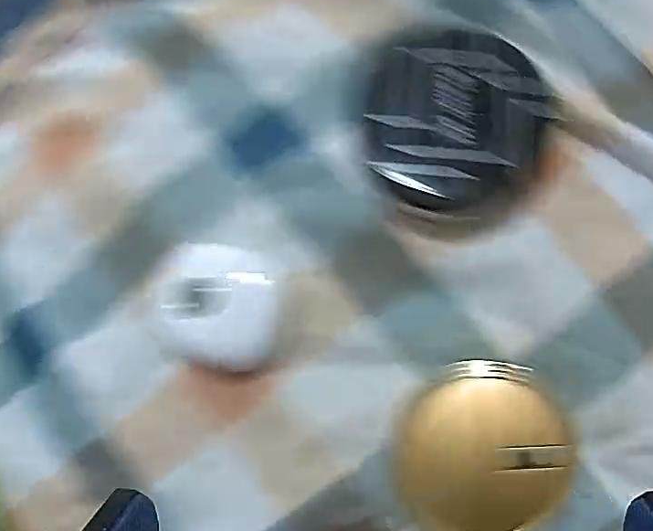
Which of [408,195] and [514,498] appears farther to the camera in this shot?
[408,195]

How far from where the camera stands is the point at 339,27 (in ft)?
0.793

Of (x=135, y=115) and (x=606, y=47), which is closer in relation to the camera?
(x=606, y=47)

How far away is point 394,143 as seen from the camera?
0.660ft

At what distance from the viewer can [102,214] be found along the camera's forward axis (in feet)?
0.826

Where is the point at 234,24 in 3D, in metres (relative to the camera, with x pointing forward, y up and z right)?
(0.256, 0.118, -0.047)

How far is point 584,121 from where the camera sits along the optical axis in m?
0.202

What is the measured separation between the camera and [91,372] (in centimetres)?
23.6

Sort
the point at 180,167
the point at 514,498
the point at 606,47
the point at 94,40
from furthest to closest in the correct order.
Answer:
the point at 94,40 → the point at 180,167 → the point at 606,47 → the point at 514,498

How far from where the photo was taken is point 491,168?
19.8 centimetres

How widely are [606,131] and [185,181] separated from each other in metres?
0.178

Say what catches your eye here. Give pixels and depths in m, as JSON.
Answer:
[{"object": "white round case", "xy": [220, 307], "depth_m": 0.217}, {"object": "gold round lid", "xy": [485, 453], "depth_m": 0.177}, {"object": "black round tin", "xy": [458, 115], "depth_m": 0.200}]

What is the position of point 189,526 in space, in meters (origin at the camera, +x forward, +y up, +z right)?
(0.210, -0.106, -0.059)

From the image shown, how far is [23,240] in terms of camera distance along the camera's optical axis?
10.26 inches

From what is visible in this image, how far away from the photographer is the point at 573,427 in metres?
0.183

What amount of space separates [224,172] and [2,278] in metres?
0.134

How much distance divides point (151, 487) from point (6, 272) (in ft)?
0.445

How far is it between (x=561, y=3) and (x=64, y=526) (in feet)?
1.062
